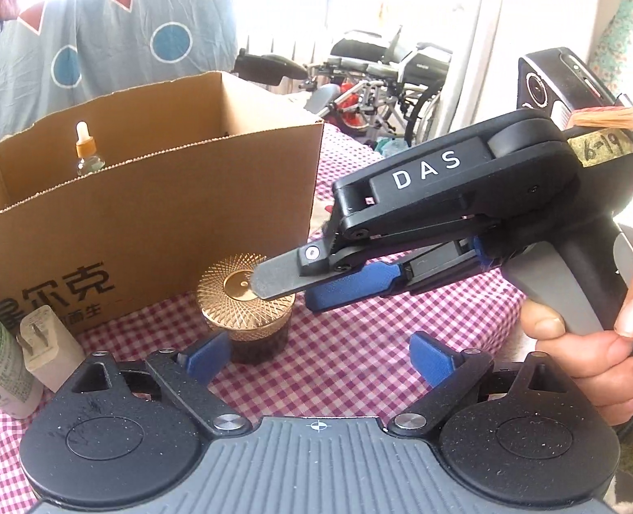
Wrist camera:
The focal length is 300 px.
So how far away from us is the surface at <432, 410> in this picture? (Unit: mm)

64 millimetres.

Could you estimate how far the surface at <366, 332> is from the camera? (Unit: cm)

Maybe 20.0 centimetres.

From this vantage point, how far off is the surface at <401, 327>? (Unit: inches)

The surface at <401, 327> sits about 8.1 inches away.

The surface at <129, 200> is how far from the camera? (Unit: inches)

About 5.4 inches from the camera.

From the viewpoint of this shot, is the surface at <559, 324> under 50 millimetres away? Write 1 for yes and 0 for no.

0

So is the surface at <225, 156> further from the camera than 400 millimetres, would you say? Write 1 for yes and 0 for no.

0

